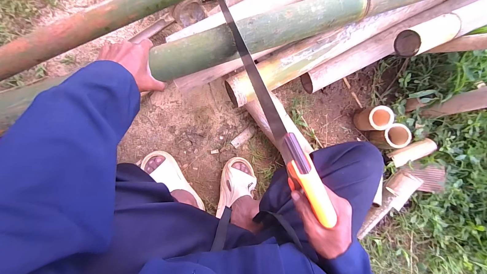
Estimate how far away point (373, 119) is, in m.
0.697
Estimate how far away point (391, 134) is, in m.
0.698
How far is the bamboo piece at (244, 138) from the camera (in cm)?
73.9
